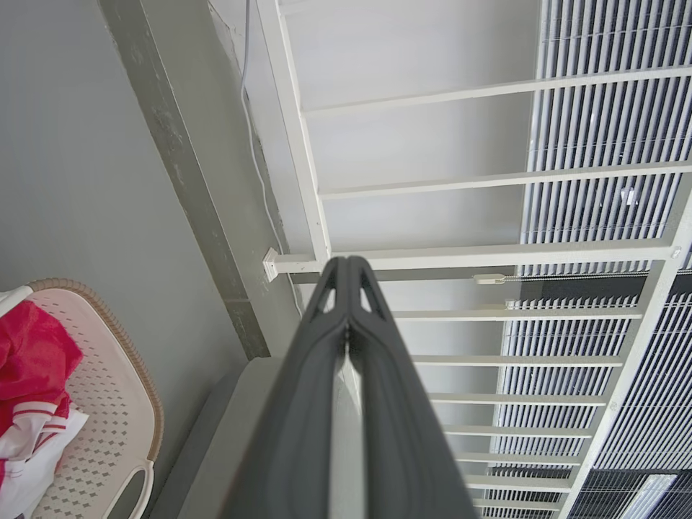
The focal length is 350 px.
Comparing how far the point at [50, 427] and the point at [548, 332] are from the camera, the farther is the point at [548, 332].
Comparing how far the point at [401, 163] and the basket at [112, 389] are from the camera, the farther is the point at [401, 163].
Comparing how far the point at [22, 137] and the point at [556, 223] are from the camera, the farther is the point at [556, 223].
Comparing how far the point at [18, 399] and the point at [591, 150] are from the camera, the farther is the point at [591, 150].
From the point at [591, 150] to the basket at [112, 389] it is 93.8cm.
